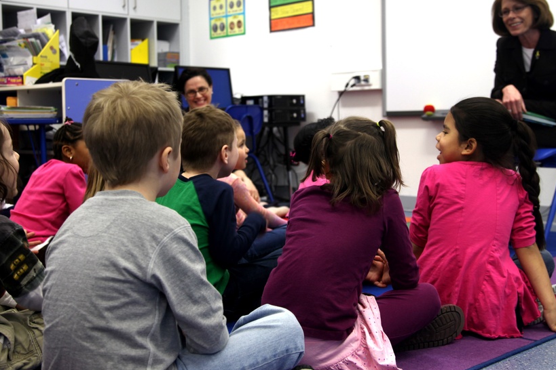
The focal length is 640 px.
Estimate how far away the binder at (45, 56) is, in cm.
427.7
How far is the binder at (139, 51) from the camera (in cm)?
593.8
